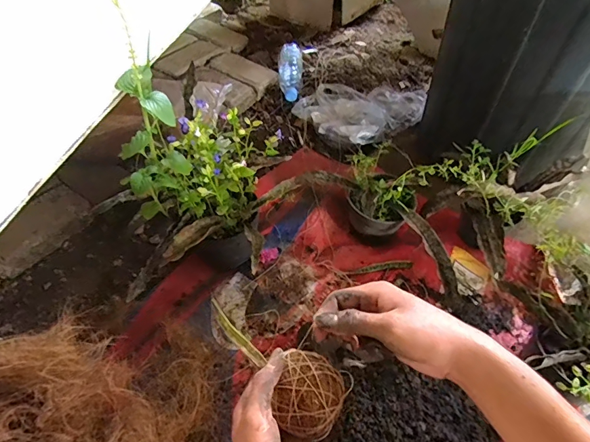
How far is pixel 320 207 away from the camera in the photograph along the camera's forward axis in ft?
2.82

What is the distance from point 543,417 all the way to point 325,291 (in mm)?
487

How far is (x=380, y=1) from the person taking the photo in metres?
1.59

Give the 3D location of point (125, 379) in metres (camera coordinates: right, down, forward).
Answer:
(-0.238, 0.223, 0.572)

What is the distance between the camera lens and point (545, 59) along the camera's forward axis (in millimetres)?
678

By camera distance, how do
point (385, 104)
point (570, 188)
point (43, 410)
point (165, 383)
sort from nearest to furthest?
point (43, 410) < point (165, 383) < point (570, 188) < point (385, 104)

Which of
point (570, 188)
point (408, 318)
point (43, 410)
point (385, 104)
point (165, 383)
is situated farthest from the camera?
point (385, 104)

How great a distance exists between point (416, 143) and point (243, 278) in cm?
65.4

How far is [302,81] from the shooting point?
1191mm

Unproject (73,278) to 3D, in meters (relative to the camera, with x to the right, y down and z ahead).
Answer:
(-0.446, 0.117, 0.819)

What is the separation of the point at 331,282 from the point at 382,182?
227 mm

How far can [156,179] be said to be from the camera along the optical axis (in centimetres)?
62.9

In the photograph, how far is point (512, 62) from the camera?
2.362 ft

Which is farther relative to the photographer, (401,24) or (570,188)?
(401,24)

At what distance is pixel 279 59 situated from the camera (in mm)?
1221

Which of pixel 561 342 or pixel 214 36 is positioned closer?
pixel 561 342

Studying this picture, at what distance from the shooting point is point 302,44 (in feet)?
4.51

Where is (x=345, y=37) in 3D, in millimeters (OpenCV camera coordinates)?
(176, -638, 1414)

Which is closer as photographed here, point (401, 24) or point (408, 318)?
point (408, 318)

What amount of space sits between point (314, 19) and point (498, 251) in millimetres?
1131

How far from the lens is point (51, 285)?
797 mm

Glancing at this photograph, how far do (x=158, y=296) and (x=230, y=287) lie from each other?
139 mm

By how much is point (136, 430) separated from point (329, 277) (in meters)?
0.41
